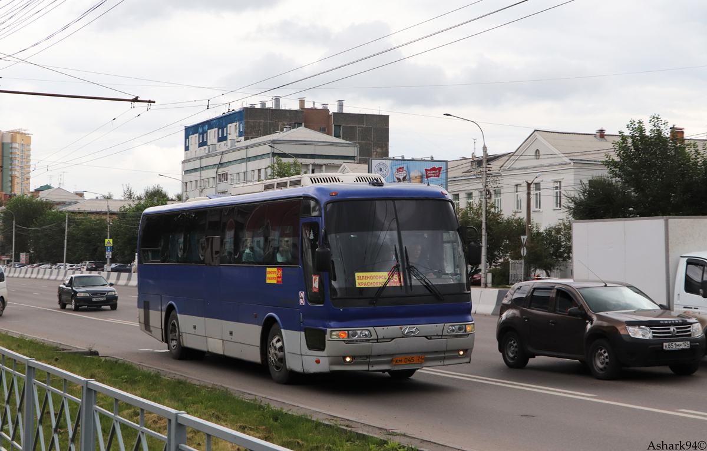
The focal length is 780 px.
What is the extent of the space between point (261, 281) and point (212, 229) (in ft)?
7.91

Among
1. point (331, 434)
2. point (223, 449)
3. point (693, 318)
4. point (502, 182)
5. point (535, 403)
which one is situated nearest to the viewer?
point (223, 449)

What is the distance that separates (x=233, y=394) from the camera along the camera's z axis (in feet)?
34.5

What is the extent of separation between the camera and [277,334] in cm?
1204

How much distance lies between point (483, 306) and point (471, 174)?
4963 cm

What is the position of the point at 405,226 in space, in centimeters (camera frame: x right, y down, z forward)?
(76, 1, 1141)

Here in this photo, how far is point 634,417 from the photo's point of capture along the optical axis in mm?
9047

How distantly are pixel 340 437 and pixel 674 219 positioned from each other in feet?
35.7

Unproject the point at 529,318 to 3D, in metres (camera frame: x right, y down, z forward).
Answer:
(3.02, 1.60, 13.48)

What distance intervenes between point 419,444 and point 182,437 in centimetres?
412

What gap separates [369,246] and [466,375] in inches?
130

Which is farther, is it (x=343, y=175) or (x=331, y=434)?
(x=343, y=175)

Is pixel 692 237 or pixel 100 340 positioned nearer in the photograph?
pixel 692 237

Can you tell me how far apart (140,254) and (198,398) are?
29.2 feet

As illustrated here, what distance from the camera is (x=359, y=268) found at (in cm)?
1097

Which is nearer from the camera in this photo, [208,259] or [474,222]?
[208,259]

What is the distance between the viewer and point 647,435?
812 centimetres

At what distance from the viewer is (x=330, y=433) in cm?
776

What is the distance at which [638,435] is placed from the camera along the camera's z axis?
319 inches

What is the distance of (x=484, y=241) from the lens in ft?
137

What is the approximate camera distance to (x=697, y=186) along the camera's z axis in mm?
41500

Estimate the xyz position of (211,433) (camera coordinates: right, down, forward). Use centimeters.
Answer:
(-64, 93, 351)

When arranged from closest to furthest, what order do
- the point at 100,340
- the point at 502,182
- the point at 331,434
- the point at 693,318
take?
the point at 331,434 < the point at 693,318 < the point at 100,340 < the point at 502,182
